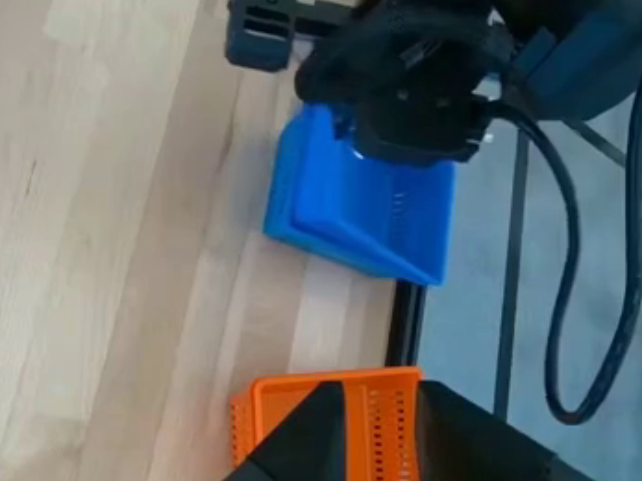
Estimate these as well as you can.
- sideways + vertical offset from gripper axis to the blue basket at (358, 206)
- Right by 2.7 cm and down by 4.0 cm.
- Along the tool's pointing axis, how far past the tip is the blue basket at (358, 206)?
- 42.5 cm.
